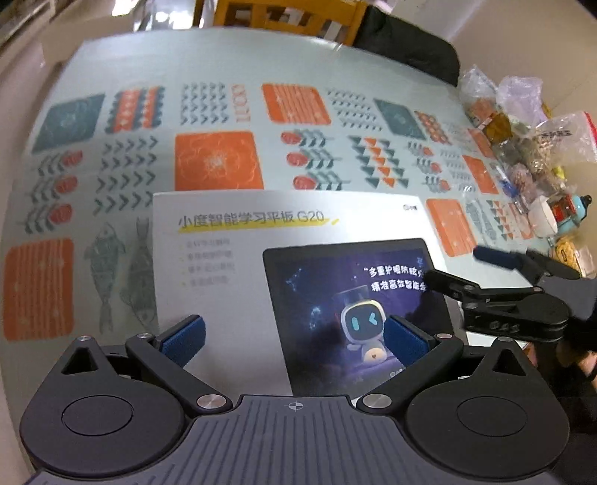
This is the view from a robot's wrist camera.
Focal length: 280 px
### Need the farther of the spot at pixel column 475, row 141 and the spot at pixel column 247, row 144 from the camera. Return JSON.
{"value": "spot at pixel column 475, row 141"}

### between the spot at pixel column 396, row 449 and the spot at pixel column 215, row 320 which is further from camera
Return JSON.
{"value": "spot at pixel column 215, row 320"}

### Could you estimate how far the spot at pixel column 437, row 173 is from the camera? Report lengths in inches. Return JSON.
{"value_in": 17.3}

### If you measured straight from the spot at pixel column 224, row 472 to the spot at pixel column 238, row 149 with a ruler, what would you get? Report lengths in inches. Return JSON.
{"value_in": 13.0}

### Need to know if the spot at pixel column 238, row 149 is further from the camera than the spot at pixel column 224, row 472. Return JSON.
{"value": true}

### Determine the distance from the spot at pixel column 437, row 173 to the spot at pixel column 215, row 320. Report lengths in inches. Return JSON.
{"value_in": 17.8}

### Report the point-to-point distance between the spot at pixel column 396, row 449 and the spot at pixel column 247, row 144. Report lengths in inches. Return JSON.
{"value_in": 13.4}

